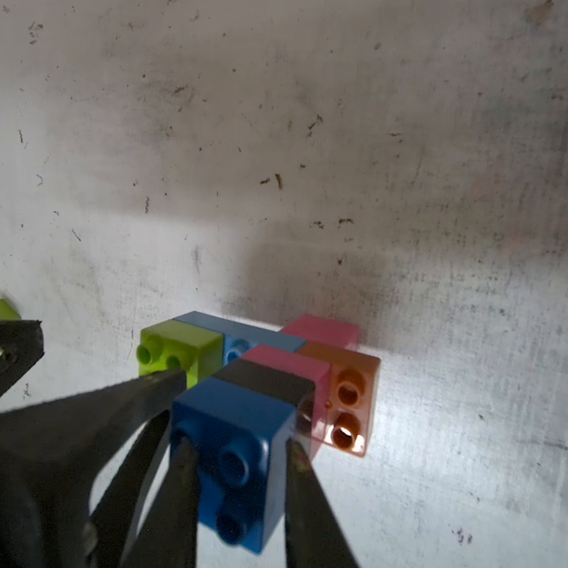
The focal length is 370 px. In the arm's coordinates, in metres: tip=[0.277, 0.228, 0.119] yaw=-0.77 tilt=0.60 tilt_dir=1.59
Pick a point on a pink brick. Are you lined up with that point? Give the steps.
Pink brick: at (288, 362)
Going straight down, the gripper lands at: (243, 467)
Error right in the image ≈ -0.003 m
Error up in the image ≈ 0.013 m
Image right, in the arm's axes = (cos(yaw), sin(yaw)) = (cos(-0.77), sin(-0.77)) = (0.718, -0.696)
Image up, in the arm's axes = (-sin(yaw), cos(yaw)) = (0.696, 0.718)
Move = error right × image right + error up × image up = -0.003 × (0.718, -0.696) + 0.013 × (0.696, 0.718) = (0.007, 0.011) m
Goal = tip + move = (0.277, 0.228) + (0.007, 0.011) = (0.284, 0.239) m
Distance to move = √(0.007² + 0.011²) = 0.013 m
Lined up (within 0.02 m)? 0.013 < 0.02, so yes
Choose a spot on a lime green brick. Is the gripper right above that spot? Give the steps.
Lime green brick: at (179, 345)
Going straight down, the gripper lands at: (243, 467)
Error right in the image ≈ -0.054 m
Error up in the image ≈ 0.010 m
Image right, in the arm's axes = (cos(yaw), sin(yaw)) = (cos(-0.77), sin(-0.77)) = (0.718, -0.696)
Image up, in the arm's axes = (-sin(yaw), cos(yaw)) = (0.696, 0.718)
Move = error right × image right + error up × image up = -0.054 × (0.718, -0.696) + 0.010 × (0.696, 0.718) = (-0.032, 0.045) m
Goal = tip + move = (0.277, 0.228) + (-0.032, 0.045) = (0.245, 0.273) m
Distance to move = √((-0.032)² + 0.045²) = 0.055 m
Lined up (within 0.02 m)? 0.055 ≥ 0.02, so no
